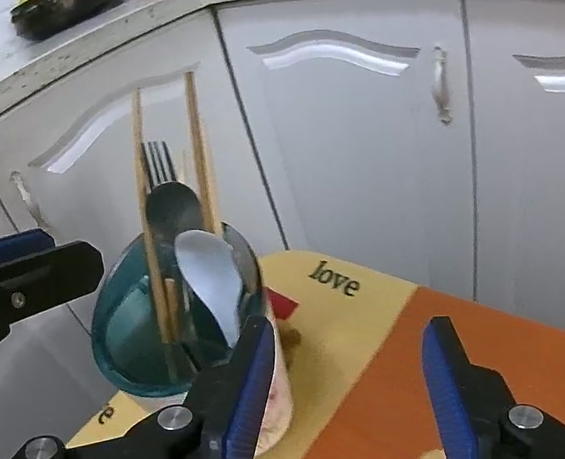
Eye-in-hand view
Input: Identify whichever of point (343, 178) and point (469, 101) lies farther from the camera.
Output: Point (343, 178)
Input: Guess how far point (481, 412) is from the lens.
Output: 7.9 cm
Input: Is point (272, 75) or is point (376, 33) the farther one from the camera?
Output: Point (272, 75)
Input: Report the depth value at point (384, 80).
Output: 61.7 cm
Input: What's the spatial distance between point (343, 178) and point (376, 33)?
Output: 29.2 cm
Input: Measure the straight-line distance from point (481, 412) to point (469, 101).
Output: 55.2 cm
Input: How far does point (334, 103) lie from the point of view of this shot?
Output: 70.8 cm
